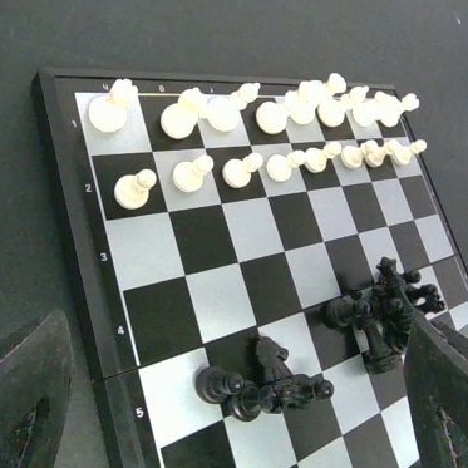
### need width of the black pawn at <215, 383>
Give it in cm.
1.4 centimetres wide.

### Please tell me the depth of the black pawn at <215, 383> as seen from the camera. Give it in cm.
Roughly 20.9 centimetres from the viewpoint.

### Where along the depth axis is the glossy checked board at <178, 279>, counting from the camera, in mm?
I'd say 227 millimetres.

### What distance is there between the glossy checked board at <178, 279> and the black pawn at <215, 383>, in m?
It comes to 0.048 metres.

